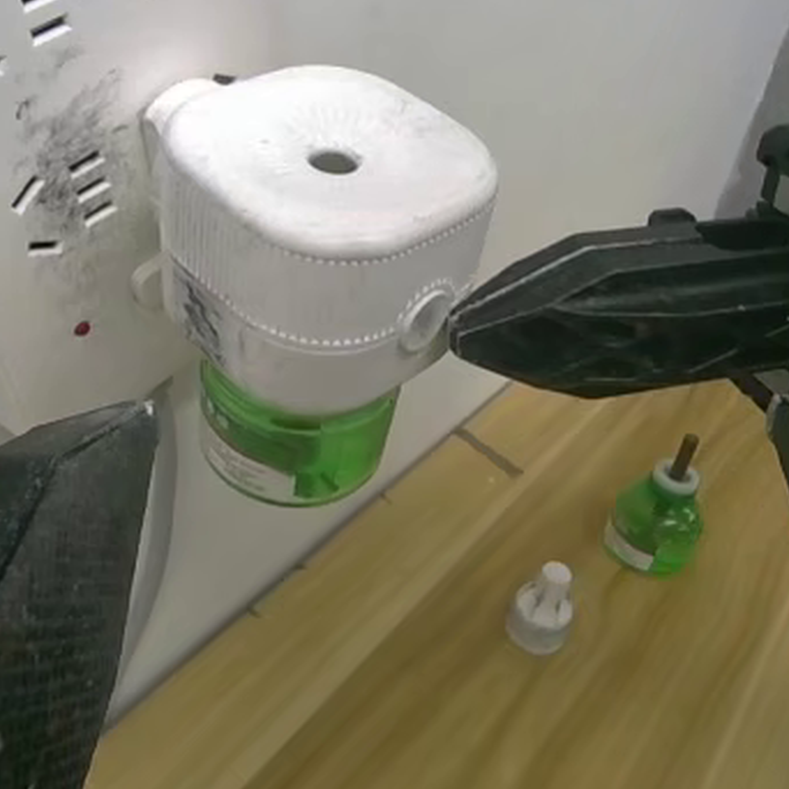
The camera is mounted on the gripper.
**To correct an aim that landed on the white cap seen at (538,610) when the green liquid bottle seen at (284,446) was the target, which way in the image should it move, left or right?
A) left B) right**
A)

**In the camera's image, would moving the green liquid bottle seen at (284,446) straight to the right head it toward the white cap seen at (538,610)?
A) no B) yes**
B)

